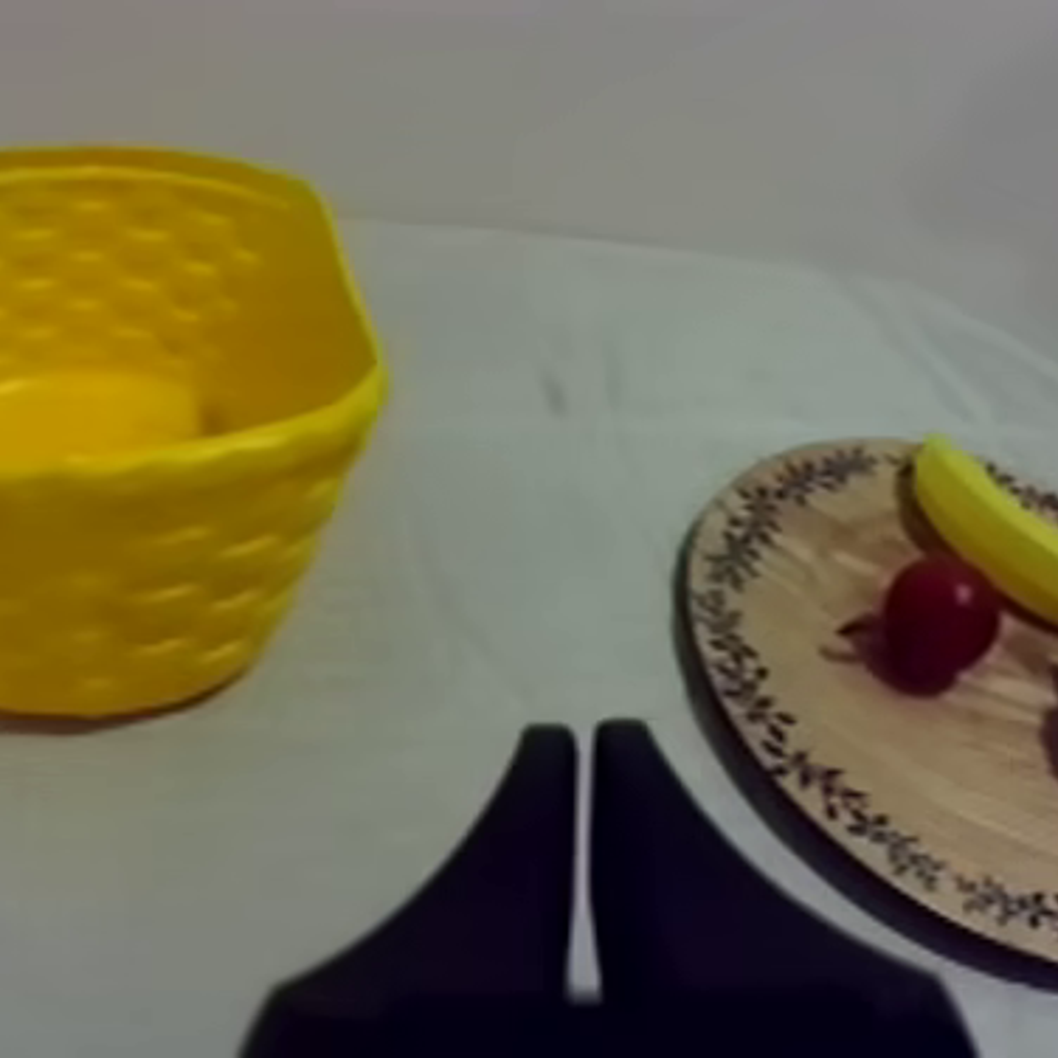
Query: If arms enter from the left and right edges of the photo and the nearer arm always does the grasp, should the left arm take the banana?
Result: no
Query: Should a claim that the basket at (80, 381) takes up more space than the small red fruit at (941, 623) be corrected?
Result: no
Query: Measuring x from the photo's centre, increasing to the left, is the basket at (80, 381)'s horizontal error negative or positive?
Result: positive
